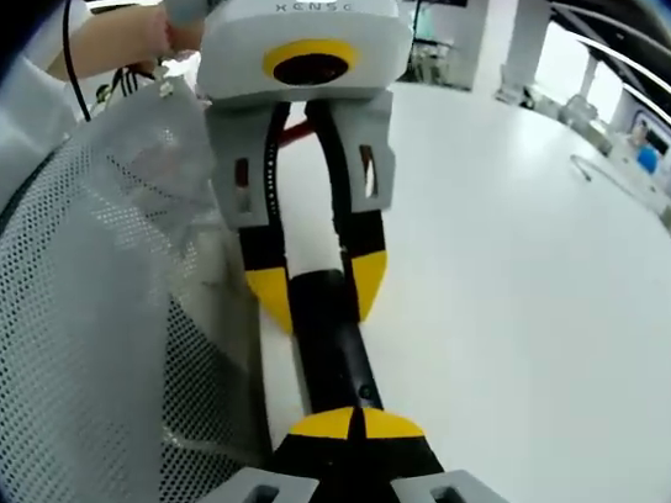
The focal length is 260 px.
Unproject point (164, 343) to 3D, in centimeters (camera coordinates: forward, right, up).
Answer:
(14.3, -11.8, -5.8)

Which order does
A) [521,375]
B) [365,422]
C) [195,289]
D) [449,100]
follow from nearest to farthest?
[365,422], [521,375], [195,289], [449,100]

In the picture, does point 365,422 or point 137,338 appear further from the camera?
point 137,338

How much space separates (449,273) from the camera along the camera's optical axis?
0.189 m

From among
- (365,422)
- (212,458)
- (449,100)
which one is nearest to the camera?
(365,422)

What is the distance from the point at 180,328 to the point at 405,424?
160 millimetres

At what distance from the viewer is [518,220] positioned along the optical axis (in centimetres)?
23.6

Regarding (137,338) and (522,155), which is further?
(522,155)

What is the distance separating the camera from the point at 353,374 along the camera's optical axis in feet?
0.434

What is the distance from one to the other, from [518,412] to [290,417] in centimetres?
14.6

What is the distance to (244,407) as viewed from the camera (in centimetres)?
14.1

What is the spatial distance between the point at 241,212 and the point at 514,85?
335.7cm

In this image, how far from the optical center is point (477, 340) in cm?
15.1

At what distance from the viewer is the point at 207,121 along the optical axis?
10.3 centimetres

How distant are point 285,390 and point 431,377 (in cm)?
8.8

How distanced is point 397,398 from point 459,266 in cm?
11.6

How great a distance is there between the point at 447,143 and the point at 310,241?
0.914 feet

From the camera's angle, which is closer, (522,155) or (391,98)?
(391,98)

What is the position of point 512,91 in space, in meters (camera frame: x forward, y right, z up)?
(2.050, 1.926, 1.911)

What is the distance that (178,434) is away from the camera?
10.9 cm

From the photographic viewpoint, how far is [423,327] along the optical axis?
160 mm

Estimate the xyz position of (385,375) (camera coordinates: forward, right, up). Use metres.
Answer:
(0.140, 0.029, -0.073)

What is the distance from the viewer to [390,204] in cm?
13.5
